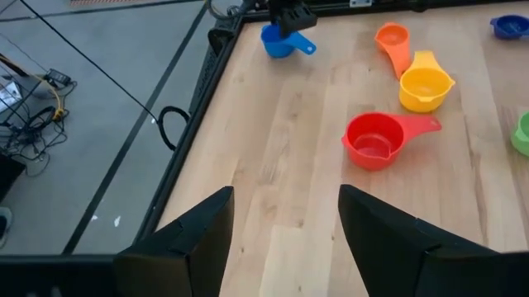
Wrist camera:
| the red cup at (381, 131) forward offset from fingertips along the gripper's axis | 33.1 cm. |
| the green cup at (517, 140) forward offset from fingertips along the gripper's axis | 26.0 cm. |
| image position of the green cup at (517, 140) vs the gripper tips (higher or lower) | Higher. |
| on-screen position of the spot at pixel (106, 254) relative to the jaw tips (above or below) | Below. |
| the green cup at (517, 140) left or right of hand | Right. |
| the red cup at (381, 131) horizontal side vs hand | Right. |
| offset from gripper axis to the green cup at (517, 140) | 34.2 cm to the right and 5.8 cm down. |
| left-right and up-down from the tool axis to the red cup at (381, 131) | 17.9 cm to the right and 6.5 cm down. |
